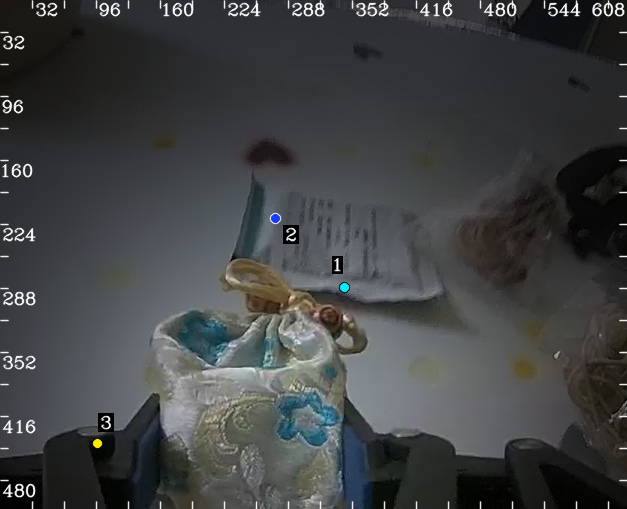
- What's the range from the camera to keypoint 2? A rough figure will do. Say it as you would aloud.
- eleven inches
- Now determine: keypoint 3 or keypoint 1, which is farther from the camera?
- keypoint 1
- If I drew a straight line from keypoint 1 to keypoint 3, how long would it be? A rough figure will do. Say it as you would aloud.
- seven inches
